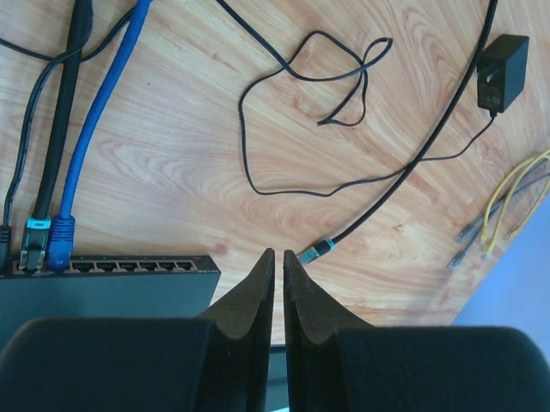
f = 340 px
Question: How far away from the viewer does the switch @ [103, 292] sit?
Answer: 9.0 inches.

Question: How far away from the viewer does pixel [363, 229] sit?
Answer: 16.2 inches.

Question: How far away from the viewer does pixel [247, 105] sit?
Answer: 9.7 inches.

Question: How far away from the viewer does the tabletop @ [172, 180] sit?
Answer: 9.5 inches.

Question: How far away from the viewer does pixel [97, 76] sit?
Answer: 7.4 inches.

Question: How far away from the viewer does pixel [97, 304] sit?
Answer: 9.0 inches.

